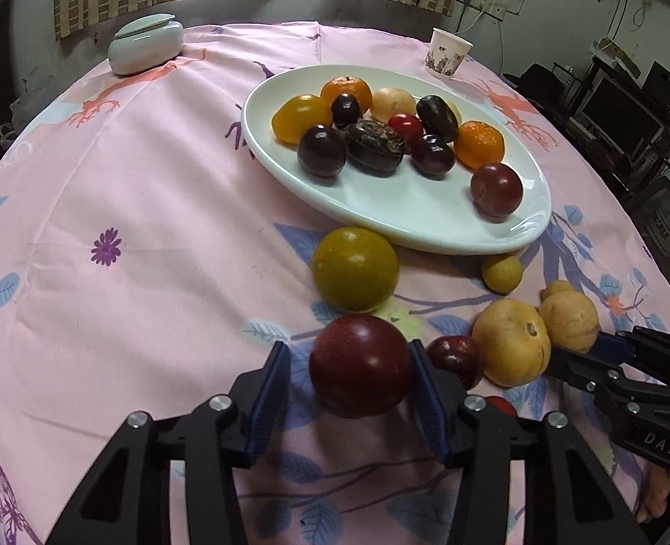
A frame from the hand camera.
The estimated depth of the dark red plum at pixel 361,365 from the camera is 0.10 meters.
From the camera's viewpoint, the farther of the spot at 430,420 and the spot at 406,103 is the spot at 406,103.
The straight-line distance between the spot at 406,103 and the dark red plum at pixel 361,365 is 0.23 meters.
From the viewpoint of this photo, the spot at 163,336 is 0.12 meters away.
